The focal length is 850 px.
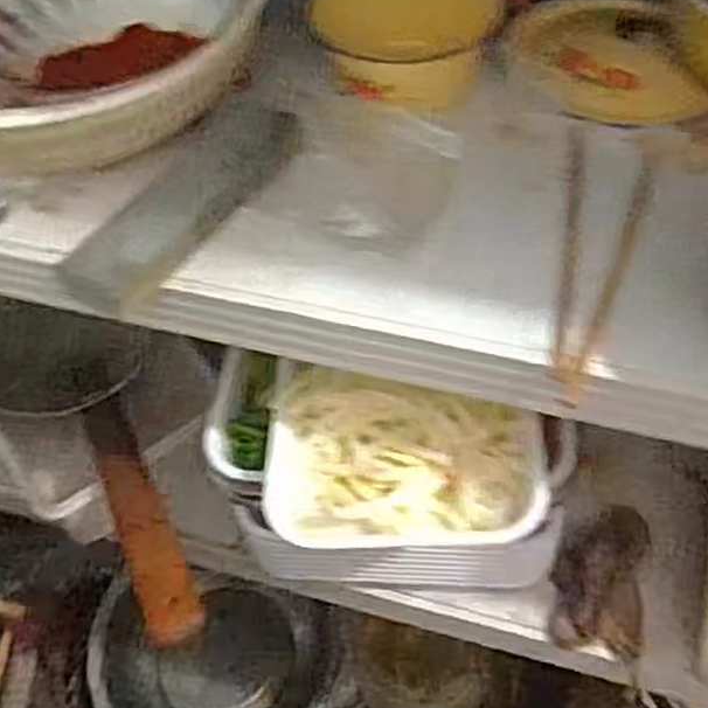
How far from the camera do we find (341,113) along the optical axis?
0.62 meters

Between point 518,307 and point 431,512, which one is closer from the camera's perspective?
point 518,307

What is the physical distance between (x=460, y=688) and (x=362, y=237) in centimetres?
91.4

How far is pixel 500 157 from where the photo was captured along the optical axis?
0.60 m

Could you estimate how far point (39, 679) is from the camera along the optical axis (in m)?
1.47

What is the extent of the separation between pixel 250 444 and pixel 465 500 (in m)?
0.20

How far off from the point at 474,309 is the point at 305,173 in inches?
6.52

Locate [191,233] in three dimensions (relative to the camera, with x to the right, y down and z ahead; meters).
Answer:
(-0.108, -0.082, 0.572)

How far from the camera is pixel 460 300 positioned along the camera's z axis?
0.54 m

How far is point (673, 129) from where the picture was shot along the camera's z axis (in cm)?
59.0

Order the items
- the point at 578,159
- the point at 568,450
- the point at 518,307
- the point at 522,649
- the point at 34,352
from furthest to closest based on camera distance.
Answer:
the point at 34,352 > the point at 522,649 > the point at 568,450 > the point at 578,159 > the point at 518,307

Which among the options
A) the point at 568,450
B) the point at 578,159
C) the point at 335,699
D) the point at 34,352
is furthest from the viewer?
the point at 335,699

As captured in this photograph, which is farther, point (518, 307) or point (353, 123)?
point (353, 123)

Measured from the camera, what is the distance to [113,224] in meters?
0.56

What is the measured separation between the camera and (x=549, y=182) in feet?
1.93

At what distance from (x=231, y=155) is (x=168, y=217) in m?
0.07

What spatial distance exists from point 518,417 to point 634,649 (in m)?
0.28

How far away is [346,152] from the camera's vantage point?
61.1cm

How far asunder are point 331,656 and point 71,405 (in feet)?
2.09

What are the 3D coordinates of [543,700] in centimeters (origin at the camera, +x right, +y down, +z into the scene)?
(27.2, 48.8, 124.0)

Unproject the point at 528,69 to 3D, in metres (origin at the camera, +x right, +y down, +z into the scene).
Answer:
(0.136, -0.222, 0.636)

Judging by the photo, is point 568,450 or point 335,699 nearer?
point 568,450

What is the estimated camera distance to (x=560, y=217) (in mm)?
565
